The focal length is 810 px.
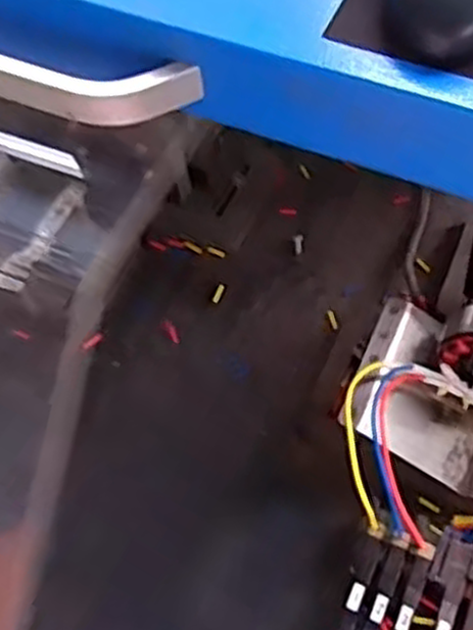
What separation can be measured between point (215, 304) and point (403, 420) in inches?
7.32

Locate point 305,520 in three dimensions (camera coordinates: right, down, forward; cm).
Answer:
(4.7, 13.2, 55.1)

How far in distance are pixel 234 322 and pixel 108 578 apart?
195mm

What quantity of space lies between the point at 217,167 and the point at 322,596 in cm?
33.2

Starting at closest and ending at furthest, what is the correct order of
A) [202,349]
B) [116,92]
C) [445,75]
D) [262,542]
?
[445,75]
[116,92]
[262,542]
[202,349]

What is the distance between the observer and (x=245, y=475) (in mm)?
577

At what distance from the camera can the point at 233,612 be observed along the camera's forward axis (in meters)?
0.531

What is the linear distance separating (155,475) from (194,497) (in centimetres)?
3.2

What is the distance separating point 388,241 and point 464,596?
275 millimetres

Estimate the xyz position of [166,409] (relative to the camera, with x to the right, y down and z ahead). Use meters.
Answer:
(-0.049, 0.066, 0.610)

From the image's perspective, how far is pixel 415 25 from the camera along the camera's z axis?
264mm

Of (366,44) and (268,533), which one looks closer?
(366,44)

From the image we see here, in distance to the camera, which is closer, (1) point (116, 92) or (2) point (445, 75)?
(2) point (445, 75)

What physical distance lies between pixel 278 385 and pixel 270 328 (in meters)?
0.052

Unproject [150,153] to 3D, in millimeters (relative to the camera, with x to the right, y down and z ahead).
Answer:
(-67, -126, 634)

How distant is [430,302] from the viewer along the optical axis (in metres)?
0.614

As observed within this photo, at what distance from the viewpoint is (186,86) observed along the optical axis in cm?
30.3

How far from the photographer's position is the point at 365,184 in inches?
26.78

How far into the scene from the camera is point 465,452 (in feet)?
1.786

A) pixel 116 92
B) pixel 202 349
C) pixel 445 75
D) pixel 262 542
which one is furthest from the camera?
pixel 202 349

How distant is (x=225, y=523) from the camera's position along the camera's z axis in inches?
22.22

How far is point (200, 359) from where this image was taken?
0.626 m
